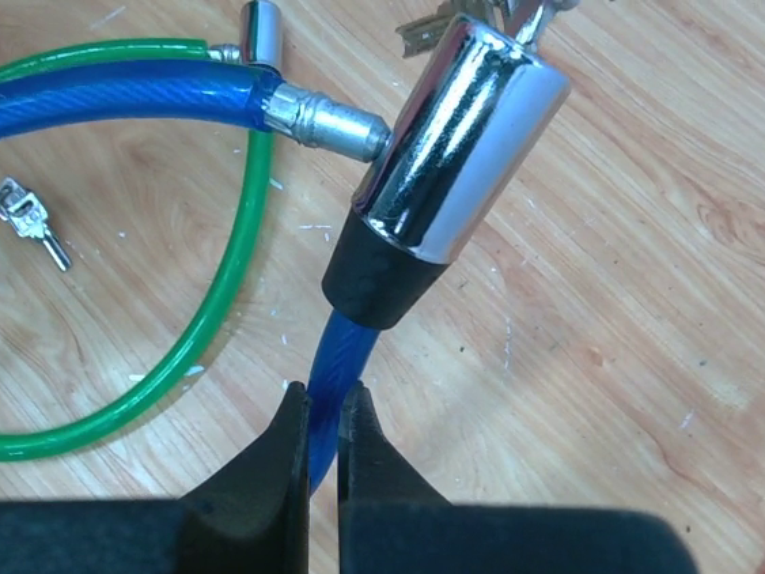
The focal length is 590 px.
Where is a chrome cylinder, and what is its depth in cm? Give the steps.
Pixel: (488, 94)
Edge pixels: (388, 241), (520, 43)
Apparent size = √((520 − 388)² + (241 − 43)²) = 238 px
Actual size ≈ 3.9 cm
Distance = focal length × actual size ÷ apparent size = 590 × 3.9 ÷ 238 = 9.7 cm
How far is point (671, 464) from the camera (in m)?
0.269
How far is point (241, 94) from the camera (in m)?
0.108
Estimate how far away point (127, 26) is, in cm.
30.8
